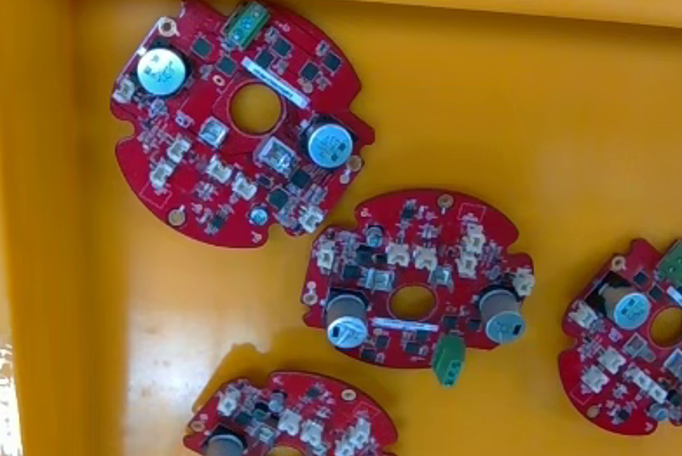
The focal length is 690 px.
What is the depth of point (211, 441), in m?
0.293
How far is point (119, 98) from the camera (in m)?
0.240
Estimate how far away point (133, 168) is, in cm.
25.0
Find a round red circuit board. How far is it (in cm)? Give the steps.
Position in the image: (456, 250)
Endpoints: (313, 250), (517, 306)
Apparent size = √((517 − 313)² + (306 − 250)²) = 212 px
Real size ≈ 8.4 cm
Distance from the camera = focal length × real size / apparent size = 690 × 8.4 / 212 = 27.3 cm
